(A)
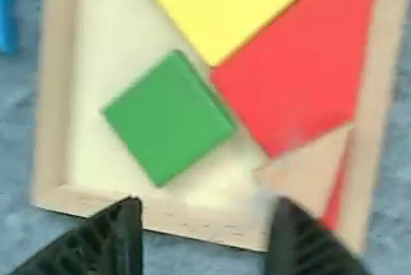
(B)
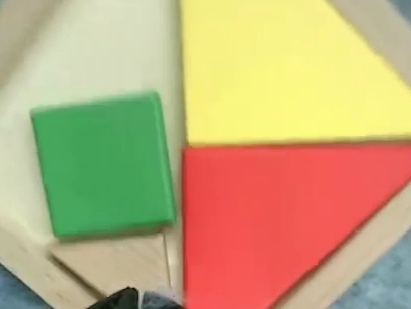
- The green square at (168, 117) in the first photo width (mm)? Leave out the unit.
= 37
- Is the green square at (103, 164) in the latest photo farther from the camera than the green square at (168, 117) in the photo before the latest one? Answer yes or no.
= no
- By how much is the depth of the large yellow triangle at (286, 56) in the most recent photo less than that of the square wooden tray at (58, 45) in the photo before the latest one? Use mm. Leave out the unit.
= 92
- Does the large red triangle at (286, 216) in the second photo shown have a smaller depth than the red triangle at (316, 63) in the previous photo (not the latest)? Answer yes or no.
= yes
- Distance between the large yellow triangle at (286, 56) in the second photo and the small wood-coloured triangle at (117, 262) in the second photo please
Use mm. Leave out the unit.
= 74
